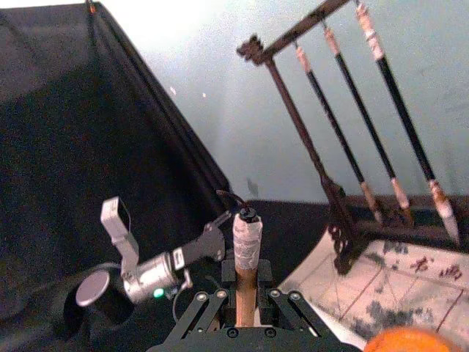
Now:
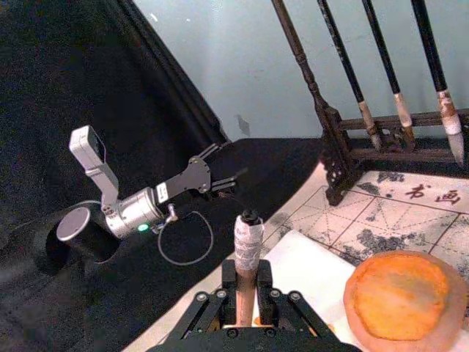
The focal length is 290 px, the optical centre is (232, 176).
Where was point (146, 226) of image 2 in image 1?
[161, 292]
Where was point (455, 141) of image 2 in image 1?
[449, 222]
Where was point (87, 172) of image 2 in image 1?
[113, 240]
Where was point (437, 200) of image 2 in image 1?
[441, 275]
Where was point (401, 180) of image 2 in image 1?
[406, 252]
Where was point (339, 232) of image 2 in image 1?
[349, 303]
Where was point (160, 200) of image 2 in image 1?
[177, 266]
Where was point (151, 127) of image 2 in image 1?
[165, 188]
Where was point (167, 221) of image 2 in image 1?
[182, 287]
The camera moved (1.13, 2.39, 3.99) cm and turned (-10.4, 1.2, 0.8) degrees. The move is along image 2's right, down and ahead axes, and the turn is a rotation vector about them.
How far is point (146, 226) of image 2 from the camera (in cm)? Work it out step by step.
Same point in image 1: (161, 292)
Lens distortion: small
Corrected for the turn = (161, 292) rotated by (10.4, -1.2, -0.8) degrees = (160, 236)
Disparity in x = 160 - 146 = 14 px
Pixels from centre = 160 - 232 = -72 px
Depth = (focal length * move right - pixels from centre * move ahead) / disparity = (290 * 1.13 - (-72) * 3.99) / 14 = (327.7 - (-287.28)) / 14 = 614.98 / 14 = 43.9 cm
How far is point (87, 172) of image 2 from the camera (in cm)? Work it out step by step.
Same point in image 1: (113, 240)
Lens distortion: small
Corrected for the turn = (113, 240) rotated by (10.4, -1.2, -0.8) degrees = (109, 188)
Disparity in x = 109 - 87 = 22 px
Pixels from centre = 109 - 232 = -123 px
Depth = (focal length * move right - pixels from centre * move ahead) / disparity = (290 * 1.13 - (-123) * 3.99) / 22 = (327.7 - (-490.77)) / 22 = 818.47 / 22 = 37.2 cm
